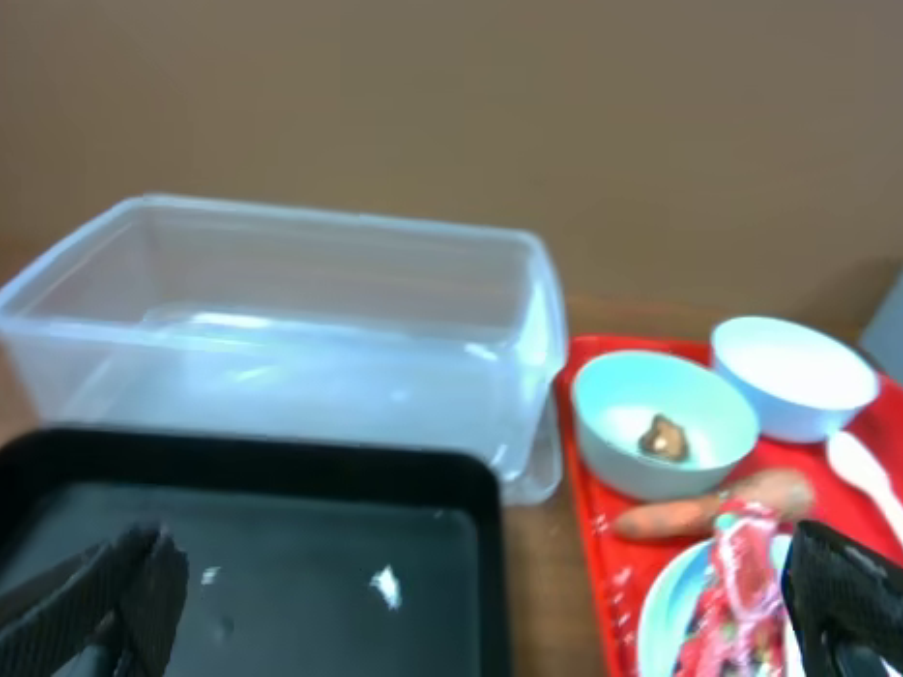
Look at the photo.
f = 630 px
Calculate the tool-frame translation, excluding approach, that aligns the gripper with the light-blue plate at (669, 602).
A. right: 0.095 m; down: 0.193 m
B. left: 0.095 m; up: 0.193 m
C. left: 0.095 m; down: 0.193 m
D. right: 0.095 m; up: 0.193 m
A. right: 0.095 m; down: 0.193 m
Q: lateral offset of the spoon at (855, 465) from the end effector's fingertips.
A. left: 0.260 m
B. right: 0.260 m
B. right: 0.260 m
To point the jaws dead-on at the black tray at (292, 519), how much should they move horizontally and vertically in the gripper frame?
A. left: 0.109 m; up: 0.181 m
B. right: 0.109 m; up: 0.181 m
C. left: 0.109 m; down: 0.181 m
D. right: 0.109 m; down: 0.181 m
C. left: 0.109 m; down: 0.181 m
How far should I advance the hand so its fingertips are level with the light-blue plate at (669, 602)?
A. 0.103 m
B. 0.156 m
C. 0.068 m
B. 0.156 m
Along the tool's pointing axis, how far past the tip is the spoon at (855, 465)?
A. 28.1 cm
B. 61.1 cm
A. 28.1 cm
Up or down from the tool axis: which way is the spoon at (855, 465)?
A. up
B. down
B. down
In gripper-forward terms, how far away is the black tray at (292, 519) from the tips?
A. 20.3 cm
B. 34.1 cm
A. 20.3 cm
